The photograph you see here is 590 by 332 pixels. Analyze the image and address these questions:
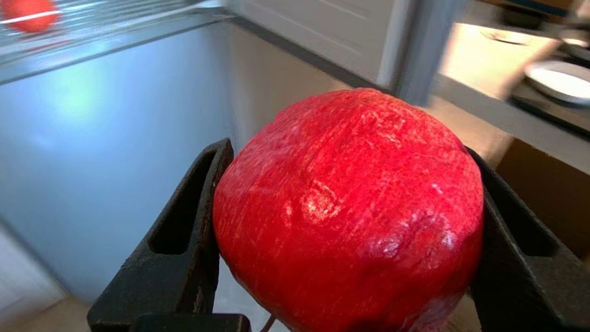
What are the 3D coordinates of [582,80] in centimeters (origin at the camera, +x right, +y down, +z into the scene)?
(45.8, -13.6, 52.8)

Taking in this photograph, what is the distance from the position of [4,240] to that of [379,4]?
1032 millimetres

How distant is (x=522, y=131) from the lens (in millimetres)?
489

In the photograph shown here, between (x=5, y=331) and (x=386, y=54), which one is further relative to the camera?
(x=5, y=331)

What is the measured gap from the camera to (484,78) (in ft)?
1.76

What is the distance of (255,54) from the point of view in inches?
39.65

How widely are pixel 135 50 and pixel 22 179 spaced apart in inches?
14.51

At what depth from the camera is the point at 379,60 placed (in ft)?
1.67

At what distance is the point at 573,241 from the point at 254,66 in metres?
1.19

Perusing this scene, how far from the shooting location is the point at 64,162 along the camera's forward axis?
79.8 centimetres

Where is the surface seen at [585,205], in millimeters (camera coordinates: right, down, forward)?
(914, 125, 1046)

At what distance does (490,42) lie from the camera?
0.62 meters

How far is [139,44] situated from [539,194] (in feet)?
4.15

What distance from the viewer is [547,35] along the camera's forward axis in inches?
25.83

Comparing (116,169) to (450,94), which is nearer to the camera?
(450,94)

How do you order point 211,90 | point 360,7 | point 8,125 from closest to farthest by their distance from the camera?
point 360,7
point 8,125
point 211,90

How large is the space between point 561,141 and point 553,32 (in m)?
0.35

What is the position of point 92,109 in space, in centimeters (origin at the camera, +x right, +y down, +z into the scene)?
(-44.7, -12.5, 77.6)

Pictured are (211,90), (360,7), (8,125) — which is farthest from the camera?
(211,90)

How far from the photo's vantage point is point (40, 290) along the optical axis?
1060mm

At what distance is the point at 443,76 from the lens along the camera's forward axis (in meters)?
0.54

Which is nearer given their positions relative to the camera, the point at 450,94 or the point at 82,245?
the point at 450,94

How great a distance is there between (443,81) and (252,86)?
64.8 centimetres
